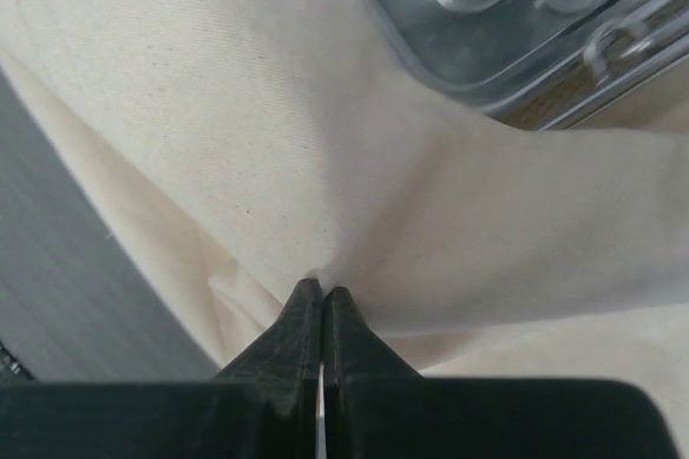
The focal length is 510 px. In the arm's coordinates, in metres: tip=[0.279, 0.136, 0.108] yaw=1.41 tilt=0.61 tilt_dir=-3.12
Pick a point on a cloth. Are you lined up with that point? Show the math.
Cloth: pixel (577, 253)
Where the gripper would land if it went straight down: (333, 269)
Offset right in the image ≈ 0.086 m
Offset up in the image ≈ 0.004 m
Image right, in the arm's axes = (cos(yaw), sin(yaw)) = (cos(1.41), sin(1.41)) = (0.160, 0.987)
Image up, in the arm's axes = (-sin(yaw), cos(yaw)) = (-0.987, 0.160)
Move = offset right × image right + offset up × image up = 0.086 × (0.160, 0.987) + 0.004 × (-0.987, 0.160) = (0.010, 0.086) m
Target = tip + move = (0.279, 0.136) + (0.010, 0.086) = (0.289, 0.222) m
Length of the move = √(0.010² + 0.086²) = 0.087 m
Lined up (within 0.02 m)? 0.087 ≥ 0.02, so no
